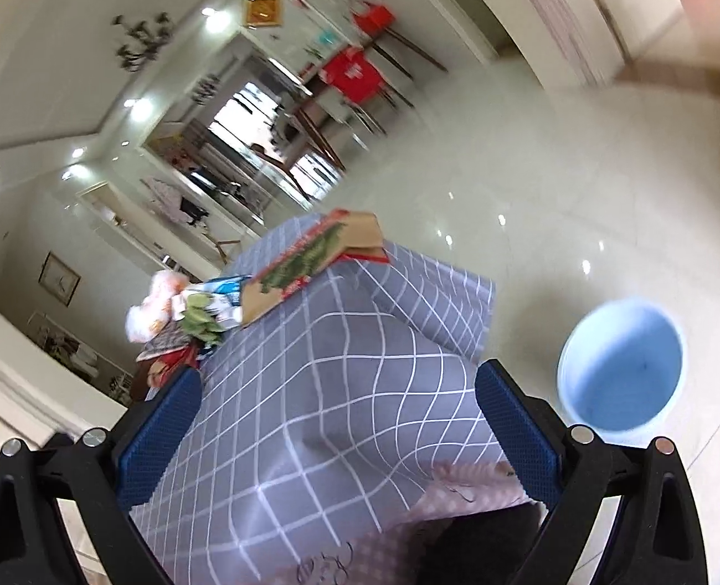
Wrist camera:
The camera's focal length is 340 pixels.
I'd like the distance from the camera to point (x=404, y=193). Answer in a sentence. Answer: It's about 2.00 metres away.
So how far away from us is point (x=333, y=104) in this picture? Tell me briefly. Answer: Roughly 4.05 metres.
By what amount is point (x=338, y=126) deeper than point (x=466, y=225)? Tell me briefly. Answer: Around 2.85 metres, I think.
Compute the depth of point (x=72, y=313) in camera coordinates. Tell me briefly. Answer: 3.11 metres.
distance from camera to point (x=106, y=202)? Tell me briefly. Answer: Close to 3.58 metres.
